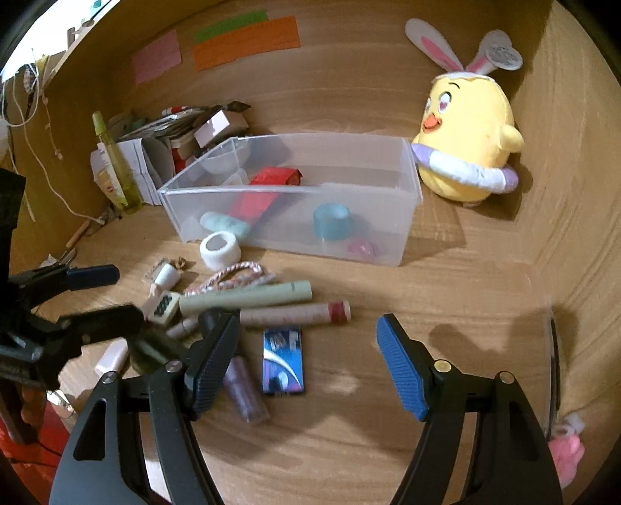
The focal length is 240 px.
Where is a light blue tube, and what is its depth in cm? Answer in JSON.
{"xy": [225, 225], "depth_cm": 23.6}
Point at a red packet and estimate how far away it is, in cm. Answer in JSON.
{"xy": [265, 197], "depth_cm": 19.4}
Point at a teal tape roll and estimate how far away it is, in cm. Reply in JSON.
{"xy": [332, 221], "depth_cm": 19.3}
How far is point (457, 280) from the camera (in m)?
0.189
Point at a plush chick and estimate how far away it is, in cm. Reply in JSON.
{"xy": [465, 147], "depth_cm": 19.4}
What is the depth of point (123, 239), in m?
0.311
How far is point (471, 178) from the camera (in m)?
0.189
